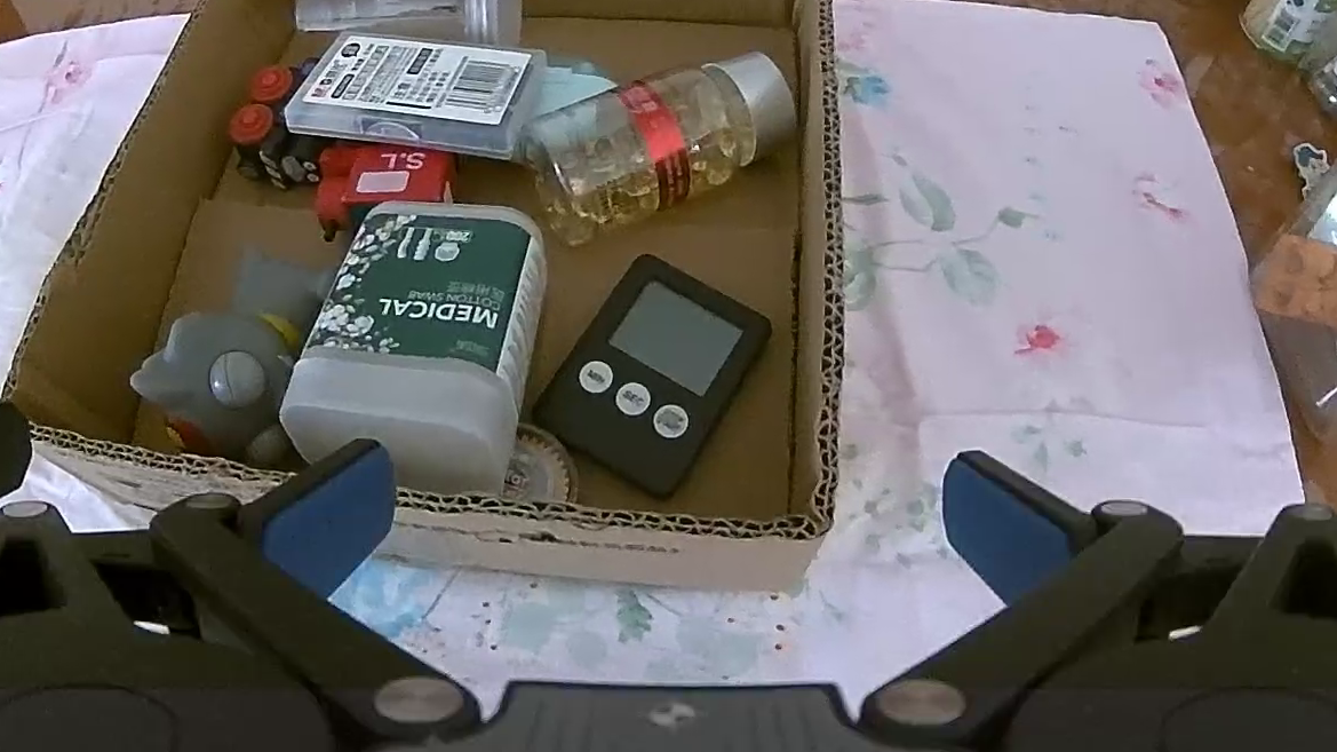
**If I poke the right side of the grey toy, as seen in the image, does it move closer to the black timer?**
no

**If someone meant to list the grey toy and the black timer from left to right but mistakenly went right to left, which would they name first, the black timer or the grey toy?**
the black timer

